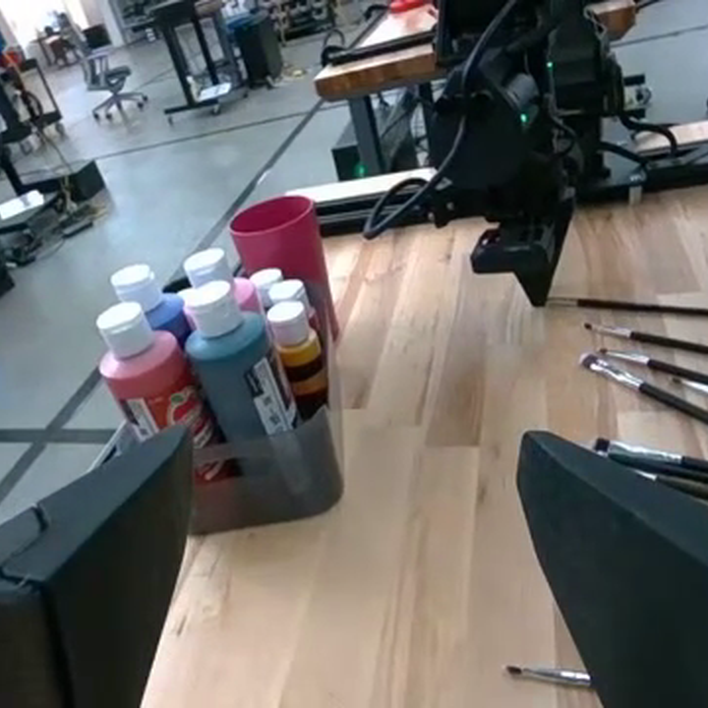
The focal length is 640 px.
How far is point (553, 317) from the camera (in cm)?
53.5
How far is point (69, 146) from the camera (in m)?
5.519
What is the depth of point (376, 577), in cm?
37.5
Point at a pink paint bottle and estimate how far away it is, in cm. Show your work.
Location: (146, 372)
Opposite edges: (117, 398), (187, 363)
Size in pixels = √((187 - 117)² + (398 - 363)²) = 78 px
Real size ≈ 4.6 cm
Distance from the camera = focal length × real size / size in pixels = 640 × 4.6 / 78 = 37.7 cm
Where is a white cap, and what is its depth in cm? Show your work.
Location: (124, 327)
Opposite edges: (113, 305), (137, 352)
Size in pixels = √((137 - 113)² + (352 - 305)²) = 53 px
Real size ≈ 3.2 cm
Distance from the camera = focal length × real size / size in pixels = 640 × 3.2 / 53 = 38.6 cm
